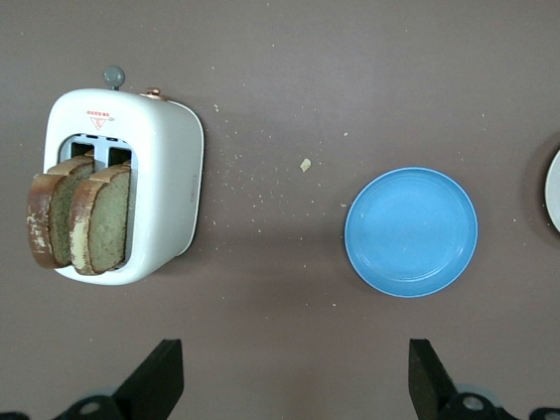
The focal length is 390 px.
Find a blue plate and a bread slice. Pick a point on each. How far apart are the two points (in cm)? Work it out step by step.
Blue plate: pixel (411, 221), depth ≈ 58.9 cm
Bread slice: pixel (54, 187), depth ≈ 36.1 cm
Gap across the image ≈ 39.4 cm
Depth gap = 58.9 − 36.1 = 22.8 cm
Distance = √(gap across the image² + depth gap²) = √(39.4² + 22.8²) = 45.5 cm
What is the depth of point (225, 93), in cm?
56.6
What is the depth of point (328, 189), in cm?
58.7
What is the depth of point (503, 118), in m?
0.572
